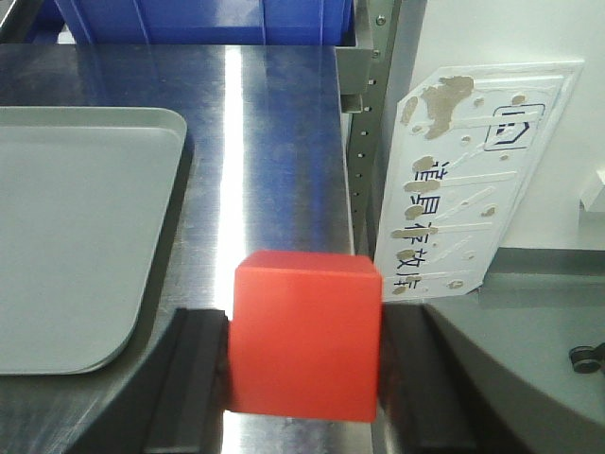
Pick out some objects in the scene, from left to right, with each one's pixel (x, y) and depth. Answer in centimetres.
1. gray tray: [85, 193]; 36.9 cm
2. blue plastic bin: [250, 22]; 53.2 cm
3. white panel with slots: [468, 143]; 88.0 cm

